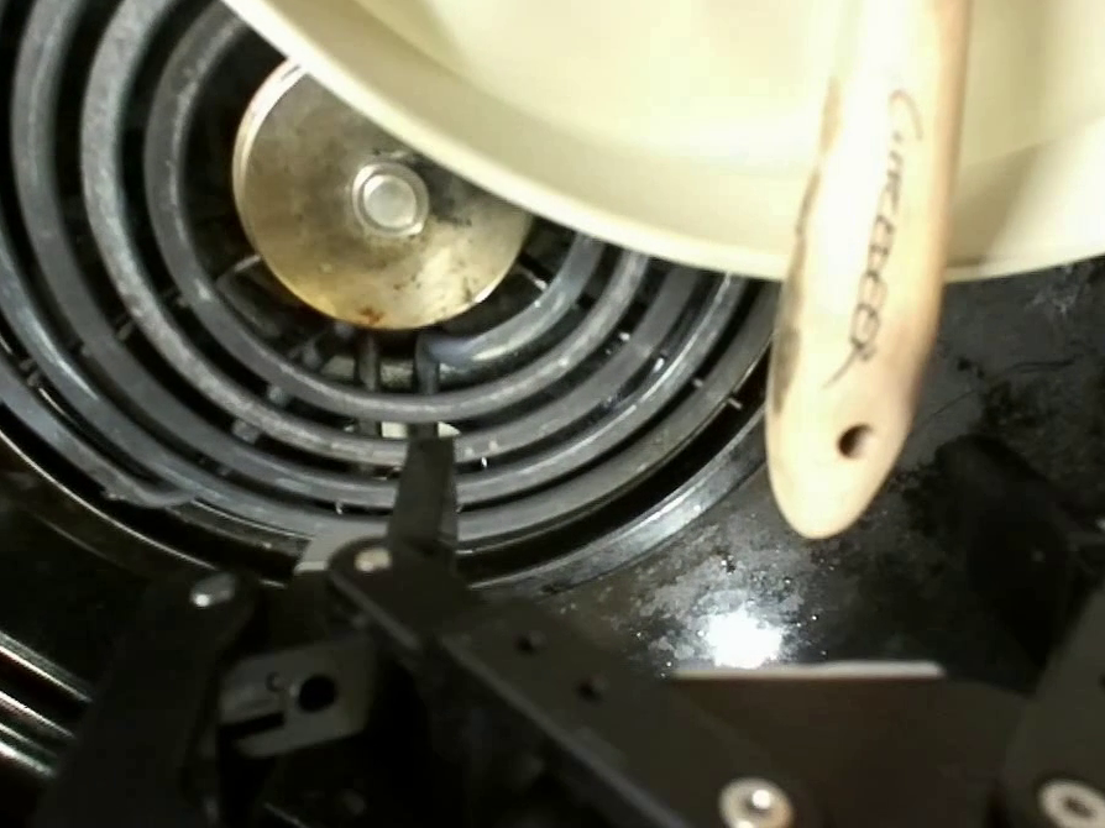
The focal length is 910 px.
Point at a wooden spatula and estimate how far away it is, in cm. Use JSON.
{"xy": [863, 279], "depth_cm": 13.6}
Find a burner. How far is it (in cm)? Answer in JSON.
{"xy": [33, 72], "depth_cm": 16.7}
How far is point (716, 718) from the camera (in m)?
0.086
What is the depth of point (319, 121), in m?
0.178
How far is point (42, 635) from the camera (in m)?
0.236
